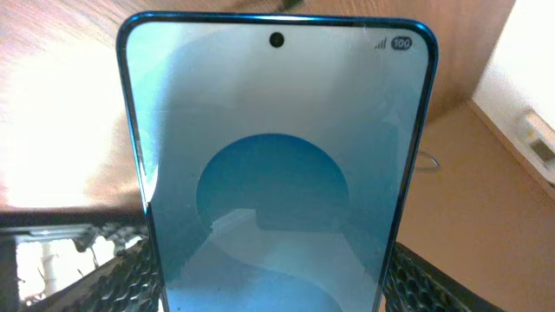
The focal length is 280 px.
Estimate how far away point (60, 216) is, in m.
0.43
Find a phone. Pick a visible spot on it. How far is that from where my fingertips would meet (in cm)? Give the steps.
Where the fingertips would meet: pixel (274, 256), depth ~ 9.5 cm
Phone: pixel (276, 100), depth ~ 6.9 cm
Forward = object depth - fingertip depth = 6.9 - 9.5 = -2.6 cm
Right of the fingertips ~ 0.1 cm
Down from the fingertips ~ -4.8 cm
Total distance = sqrt(forward**2 + right**2 + down**2) = sqrt((-2.6)**2 + 0.1**2 + (-4.8)**2) = 5.5 cm
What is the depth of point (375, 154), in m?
0.07
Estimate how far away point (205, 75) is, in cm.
6.8
